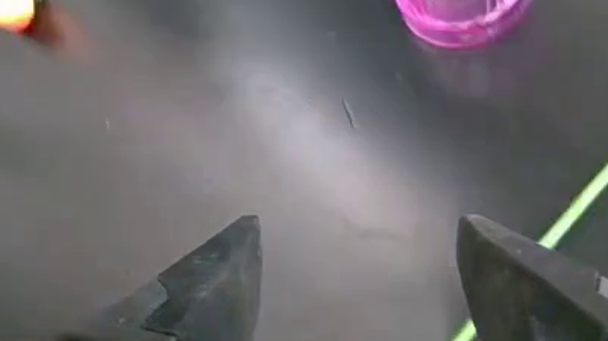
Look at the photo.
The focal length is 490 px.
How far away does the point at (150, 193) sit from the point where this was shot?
About 29.2 centimeters
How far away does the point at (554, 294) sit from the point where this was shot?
About 7.0 centimeters
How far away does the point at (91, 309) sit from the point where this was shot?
About 29.3 centimeters
